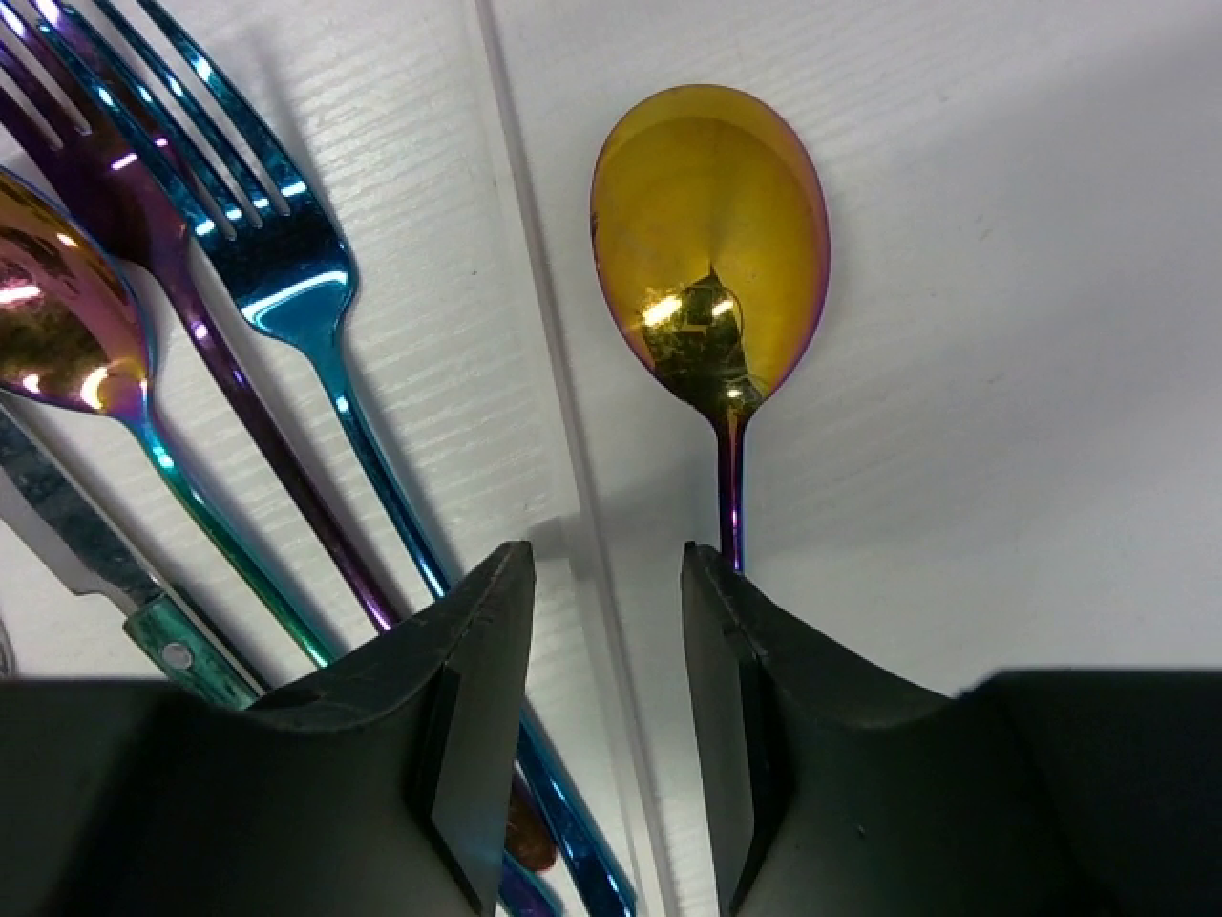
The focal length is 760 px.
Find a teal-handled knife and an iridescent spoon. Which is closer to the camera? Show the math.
Teal-handled knife: pixel (52, 516), depth ≈ 15.0 cm
Iridescent spoon: pixel (707, 199), depth ≈ 11.9 cm
Depths: 11.9 < 15.0
Closer to the camera: iridescent spoon
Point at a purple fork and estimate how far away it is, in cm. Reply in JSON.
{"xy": [107, 190], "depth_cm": 12.8}
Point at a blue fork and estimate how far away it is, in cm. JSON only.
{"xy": [277, 253], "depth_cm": 13.3}
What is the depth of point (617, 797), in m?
0.17
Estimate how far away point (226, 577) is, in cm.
15.6
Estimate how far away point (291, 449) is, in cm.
14.5
